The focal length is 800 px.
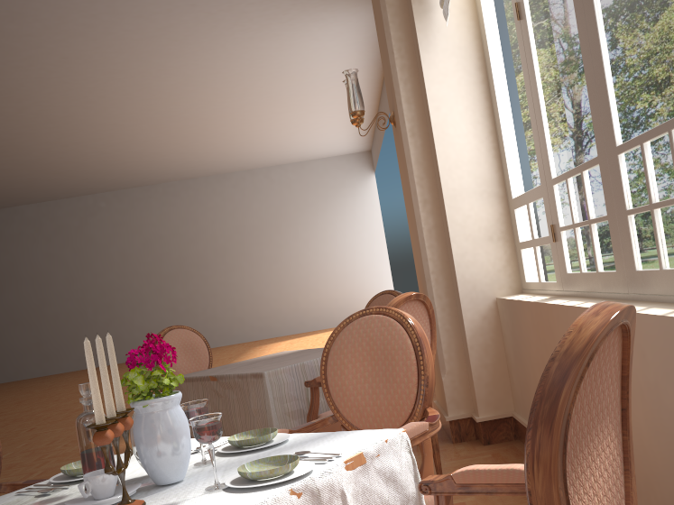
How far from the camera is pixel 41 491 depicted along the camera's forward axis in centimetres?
172

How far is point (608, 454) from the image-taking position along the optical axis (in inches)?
47.7

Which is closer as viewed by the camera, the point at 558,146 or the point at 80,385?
the point at 80,385

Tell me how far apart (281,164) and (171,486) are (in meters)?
17.7

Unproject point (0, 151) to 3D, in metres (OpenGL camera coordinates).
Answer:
(-5.39, 1.62, -13.30)

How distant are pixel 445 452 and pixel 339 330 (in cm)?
214

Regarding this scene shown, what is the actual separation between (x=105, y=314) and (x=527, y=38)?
55.5ft

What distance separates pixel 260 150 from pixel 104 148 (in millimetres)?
3520

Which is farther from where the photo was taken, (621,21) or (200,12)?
(200,12)

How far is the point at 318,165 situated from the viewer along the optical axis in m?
19.1

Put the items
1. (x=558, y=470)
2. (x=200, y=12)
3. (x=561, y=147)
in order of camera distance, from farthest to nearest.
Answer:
(x=200, y=12)
(x=561, y=147)
(x=558, y=470)

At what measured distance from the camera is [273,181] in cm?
1907

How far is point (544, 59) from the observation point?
130 inches

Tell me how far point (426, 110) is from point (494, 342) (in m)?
1.35

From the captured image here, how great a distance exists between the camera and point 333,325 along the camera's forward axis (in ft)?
62.1

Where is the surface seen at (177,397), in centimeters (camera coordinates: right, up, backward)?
(-32, -29, -160)

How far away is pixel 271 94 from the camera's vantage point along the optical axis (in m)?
12.3

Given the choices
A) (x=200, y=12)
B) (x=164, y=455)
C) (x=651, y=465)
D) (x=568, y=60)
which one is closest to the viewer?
(x=164, y=455)

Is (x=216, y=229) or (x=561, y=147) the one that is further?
(x=216, y=229)

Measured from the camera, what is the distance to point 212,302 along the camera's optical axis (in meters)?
19.0

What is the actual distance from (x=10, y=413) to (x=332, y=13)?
6.85 m

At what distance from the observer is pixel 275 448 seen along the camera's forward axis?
1.78 meters

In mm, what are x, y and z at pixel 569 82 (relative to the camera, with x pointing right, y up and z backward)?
(882, 644, -3018)
